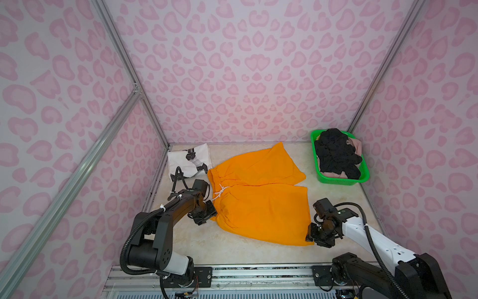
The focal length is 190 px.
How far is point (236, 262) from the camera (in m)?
0.79
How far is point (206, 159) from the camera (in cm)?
112.3
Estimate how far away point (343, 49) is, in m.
0.84
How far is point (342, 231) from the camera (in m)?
0.60
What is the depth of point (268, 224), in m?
0.90
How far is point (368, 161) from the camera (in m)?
1.04
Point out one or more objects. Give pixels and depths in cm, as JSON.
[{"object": "pink beige garment", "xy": [357, 144], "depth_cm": 105.5}, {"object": "black garment in basket", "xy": [336, 156], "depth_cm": 102.0}]
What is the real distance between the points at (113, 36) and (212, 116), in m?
0.55
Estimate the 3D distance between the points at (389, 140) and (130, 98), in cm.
125.4
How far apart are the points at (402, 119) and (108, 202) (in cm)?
130.6
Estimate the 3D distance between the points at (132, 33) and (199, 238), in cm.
93.4
